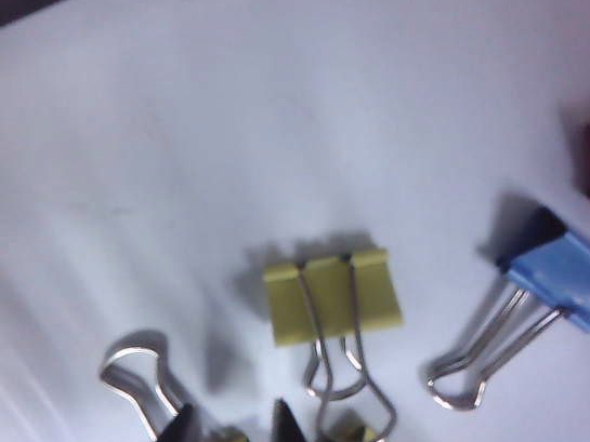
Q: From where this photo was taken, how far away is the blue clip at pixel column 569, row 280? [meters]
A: about 0.098m
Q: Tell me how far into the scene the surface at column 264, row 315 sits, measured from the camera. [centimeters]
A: about 10.1cm
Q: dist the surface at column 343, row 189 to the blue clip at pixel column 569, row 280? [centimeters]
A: about 4.8cm
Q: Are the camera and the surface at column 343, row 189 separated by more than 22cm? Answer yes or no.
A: no
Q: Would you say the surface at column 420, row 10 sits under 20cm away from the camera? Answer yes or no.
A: yes
